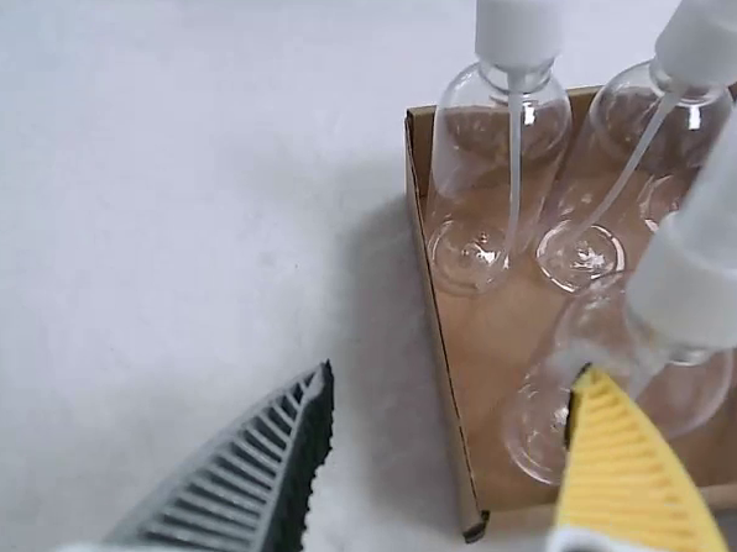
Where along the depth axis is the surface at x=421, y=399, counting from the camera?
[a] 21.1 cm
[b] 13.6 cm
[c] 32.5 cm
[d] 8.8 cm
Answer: [a] 21.1 cm
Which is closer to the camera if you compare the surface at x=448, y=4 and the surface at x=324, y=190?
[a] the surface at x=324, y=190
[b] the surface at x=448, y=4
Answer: [a] the surface at x=324, y=190
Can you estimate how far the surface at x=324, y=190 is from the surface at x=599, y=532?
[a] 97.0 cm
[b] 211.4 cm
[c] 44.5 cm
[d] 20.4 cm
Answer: [d] 20.4 cm
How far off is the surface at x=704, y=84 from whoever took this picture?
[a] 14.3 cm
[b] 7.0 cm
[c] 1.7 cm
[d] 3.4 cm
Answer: [a] 14.3 cm
